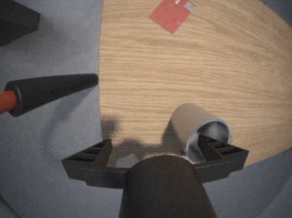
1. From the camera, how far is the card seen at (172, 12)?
18.0 cm.
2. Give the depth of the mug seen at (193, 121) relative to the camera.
16.1 cm.
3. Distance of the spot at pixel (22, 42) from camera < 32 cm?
No.
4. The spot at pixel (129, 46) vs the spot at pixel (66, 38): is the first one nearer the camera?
Yes.
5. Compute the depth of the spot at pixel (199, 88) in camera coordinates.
22.2 cm.
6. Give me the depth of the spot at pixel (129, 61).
20.3 cm.
